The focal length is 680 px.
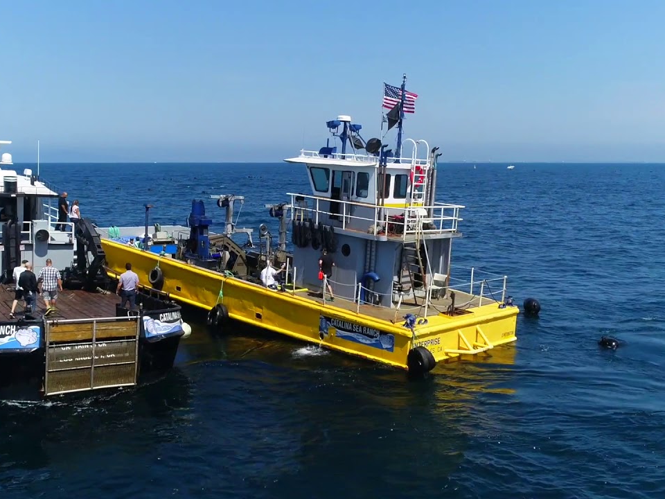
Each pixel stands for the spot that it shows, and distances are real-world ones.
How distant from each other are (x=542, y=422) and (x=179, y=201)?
62848mm

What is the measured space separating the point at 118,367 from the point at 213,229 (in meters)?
27.8

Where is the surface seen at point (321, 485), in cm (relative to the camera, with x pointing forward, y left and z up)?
(1193, 20, -416)

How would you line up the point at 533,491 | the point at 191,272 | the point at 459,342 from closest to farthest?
the point at 533,491 → the point at 459,342 → the point at 191,272

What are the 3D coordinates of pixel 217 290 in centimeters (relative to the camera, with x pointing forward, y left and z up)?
(2170, 367, -130)

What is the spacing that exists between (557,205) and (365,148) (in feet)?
192

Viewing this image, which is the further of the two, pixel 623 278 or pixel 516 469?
pixel 623 278

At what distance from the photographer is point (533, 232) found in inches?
1891

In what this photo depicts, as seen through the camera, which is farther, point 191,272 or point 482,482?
point 191,272

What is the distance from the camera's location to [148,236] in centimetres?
2687

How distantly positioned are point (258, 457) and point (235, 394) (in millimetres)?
3332

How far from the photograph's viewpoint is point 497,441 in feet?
45.0

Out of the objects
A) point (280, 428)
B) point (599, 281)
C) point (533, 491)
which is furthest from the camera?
point (599, 281)

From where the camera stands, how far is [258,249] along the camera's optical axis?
26.2m

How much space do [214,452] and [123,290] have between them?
500cm

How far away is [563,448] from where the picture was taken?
13316 millimetres

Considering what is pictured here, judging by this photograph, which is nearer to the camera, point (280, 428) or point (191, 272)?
point (280, 428)

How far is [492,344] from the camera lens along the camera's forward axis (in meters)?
19.4

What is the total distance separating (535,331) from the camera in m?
21.5

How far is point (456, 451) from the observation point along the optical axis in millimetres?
13293

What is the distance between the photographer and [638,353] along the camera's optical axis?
19.2 metres

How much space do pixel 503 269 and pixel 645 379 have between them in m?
15.8

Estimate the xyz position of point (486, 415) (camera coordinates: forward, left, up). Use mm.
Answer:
(14923, -3421, -3681)
